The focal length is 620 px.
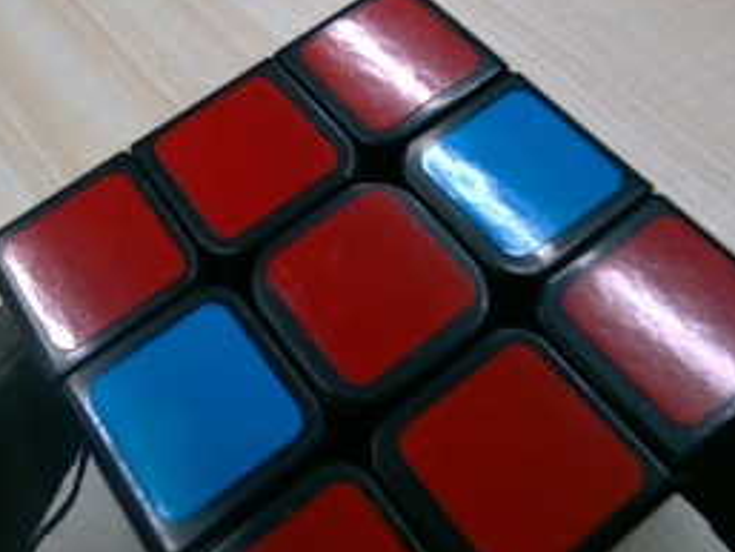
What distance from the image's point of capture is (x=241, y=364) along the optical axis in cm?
5.5

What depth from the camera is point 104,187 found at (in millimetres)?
60

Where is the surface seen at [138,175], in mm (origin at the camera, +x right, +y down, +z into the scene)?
(-23, -10, 60)

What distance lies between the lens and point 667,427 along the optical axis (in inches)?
2.17

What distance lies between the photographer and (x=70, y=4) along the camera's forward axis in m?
0.15

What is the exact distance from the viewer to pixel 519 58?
0.14 metres

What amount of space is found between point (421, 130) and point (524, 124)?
0.40 inches

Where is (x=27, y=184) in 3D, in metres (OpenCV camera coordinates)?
(-0.073, -0.020, 0.127)

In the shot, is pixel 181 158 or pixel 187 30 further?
pixel 187 30

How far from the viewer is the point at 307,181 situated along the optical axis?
6.0 centimetres

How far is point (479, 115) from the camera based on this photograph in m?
0.06

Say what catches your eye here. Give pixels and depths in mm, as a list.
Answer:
- cube puzzle [370,273]: 58 mm

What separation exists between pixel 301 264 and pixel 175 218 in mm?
13

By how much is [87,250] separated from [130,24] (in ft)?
0.35

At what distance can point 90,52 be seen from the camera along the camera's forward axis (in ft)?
0.46

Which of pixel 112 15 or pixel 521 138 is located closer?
pixel 521 138
